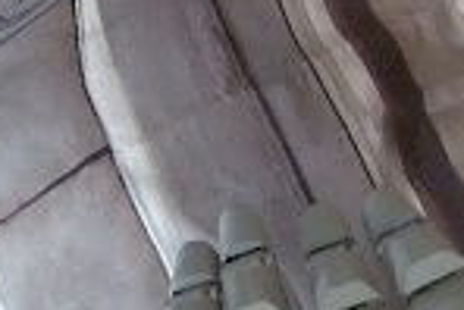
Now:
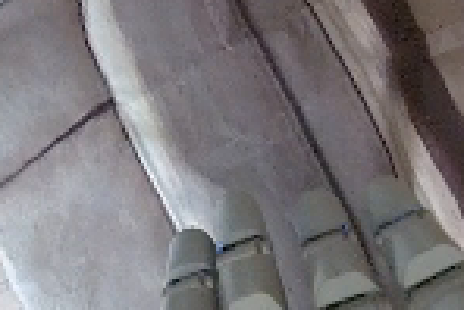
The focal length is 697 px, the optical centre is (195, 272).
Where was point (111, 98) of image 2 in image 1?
[107, 145]
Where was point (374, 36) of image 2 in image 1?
[371, 91]
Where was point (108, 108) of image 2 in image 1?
[104, 154]
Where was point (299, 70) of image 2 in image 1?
[296, 123]
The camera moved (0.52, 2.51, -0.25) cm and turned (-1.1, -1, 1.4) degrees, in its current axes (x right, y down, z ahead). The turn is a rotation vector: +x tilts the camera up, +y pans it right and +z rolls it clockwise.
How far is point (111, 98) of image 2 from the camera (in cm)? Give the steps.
In image 1: (107, 145)
Lens distortion: small, but non-square pixels can throw off triangulation
Depth by eye ≈ 54.9 cm
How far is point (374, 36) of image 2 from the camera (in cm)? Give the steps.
In image 1: (371, 91)
Lens distortion: small, but non-square pixels can throw off triangulation
Depth by eye ≈ 53.6 cm
